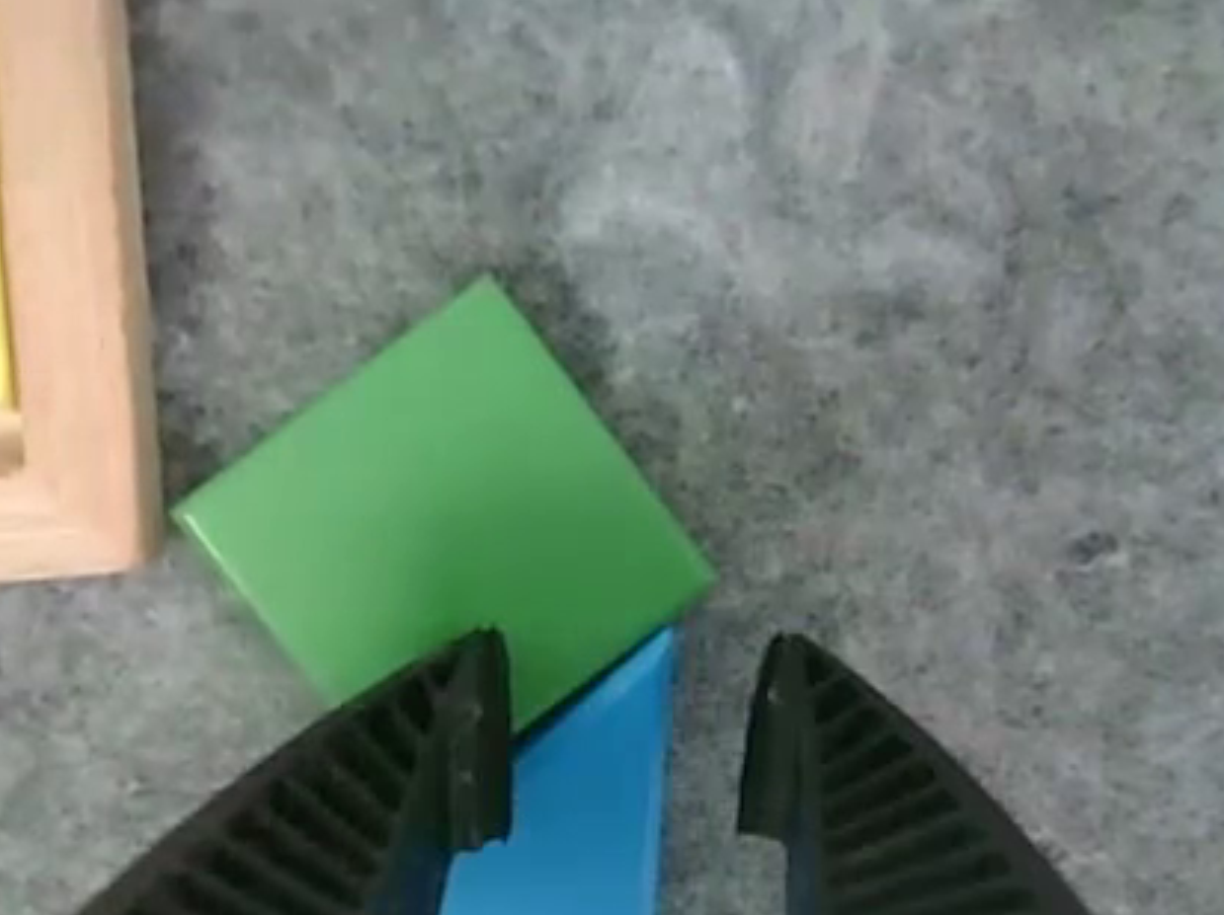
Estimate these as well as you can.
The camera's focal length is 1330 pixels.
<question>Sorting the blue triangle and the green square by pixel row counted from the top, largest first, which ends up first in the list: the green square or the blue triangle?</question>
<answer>The blue triangle.</answer>
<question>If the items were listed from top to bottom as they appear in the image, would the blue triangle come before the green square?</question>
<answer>No.</answer>
